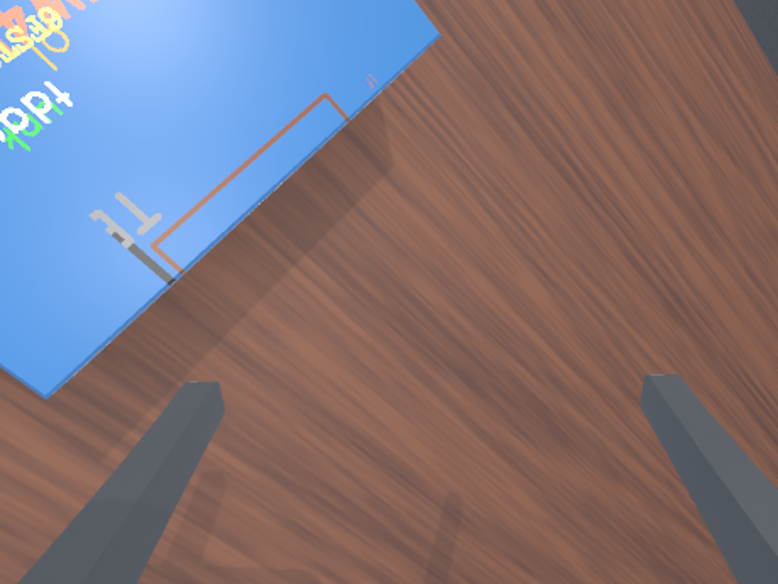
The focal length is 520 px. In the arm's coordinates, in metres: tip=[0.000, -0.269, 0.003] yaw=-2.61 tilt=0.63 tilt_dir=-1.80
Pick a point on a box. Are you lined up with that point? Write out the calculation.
Box: pixel (109, 136)
Spot straight below the gripper: (318, 346)
Error right in the picture ≈ -0.062 m
Error up in the picture ≈ 0.057 m
Picture right, in the arm's axes = (cos(yaw), sin(yaw)) = (cos(-2.61), sin(-2.61)) = (-0.862, -0.507)
Picture up, in the arm's axes = (-sin(yaw), cos(yaw)) = (0.507, -0.862)
Move = error right × picture right + error up × picture up = -0.062 × (-0.862, -0.507) + 0.057 × (0.507, -0.862) = (0.082, -0.018) m
Goal = tip + move = (0.000, -0.269) + (0.082, -0.018) = (0.082, -0.287) m
Distance to move = √(0.082² + (-0.018)²) = 0.084 m
Lined up (within 0.02 m)? 0.084 ≥ 0.02, so no
